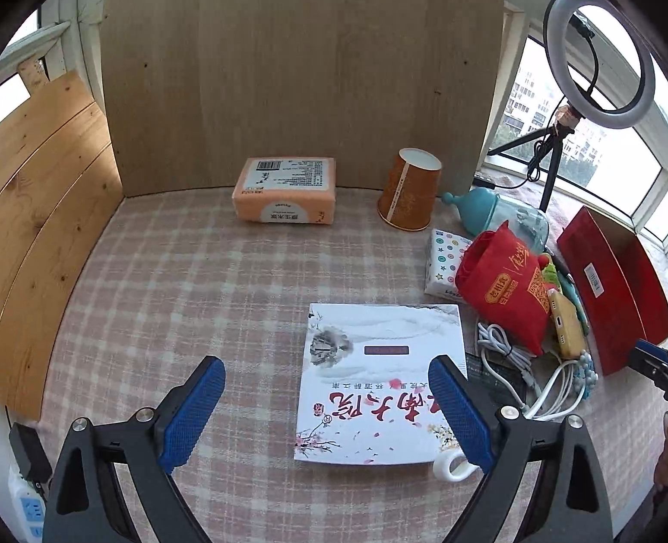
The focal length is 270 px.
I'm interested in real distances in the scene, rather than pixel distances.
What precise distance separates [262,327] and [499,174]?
1.691ft

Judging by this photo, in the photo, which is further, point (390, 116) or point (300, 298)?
point (390, 116)

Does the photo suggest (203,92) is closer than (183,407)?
No

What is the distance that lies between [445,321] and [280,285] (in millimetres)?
155

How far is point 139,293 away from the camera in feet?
0.773

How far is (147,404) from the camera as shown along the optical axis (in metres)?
0.171

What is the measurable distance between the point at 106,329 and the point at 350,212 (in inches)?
12.69

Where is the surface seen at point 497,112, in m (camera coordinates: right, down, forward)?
(0.279, -0.272, 0.327)

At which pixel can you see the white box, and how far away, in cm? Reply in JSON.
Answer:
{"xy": [385, 378], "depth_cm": 16.8}

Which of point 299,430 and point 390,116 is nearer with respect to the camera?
point 299,430

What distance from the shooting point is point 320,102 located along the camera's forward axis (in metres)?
0.271

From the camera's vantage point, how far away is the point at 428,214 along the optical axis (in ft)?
1.005

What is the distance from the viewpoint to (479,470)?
157 mm

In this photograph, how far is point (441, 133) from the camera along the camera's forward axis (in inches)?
11.54

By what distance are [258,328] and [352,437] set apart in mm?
127

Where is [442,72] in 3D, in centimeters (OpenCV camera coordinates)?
(13.4, -24.4, 23.7)

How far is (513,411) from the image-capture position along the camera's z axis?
0.064 metres

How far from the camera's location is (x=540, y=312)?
0.188 metres
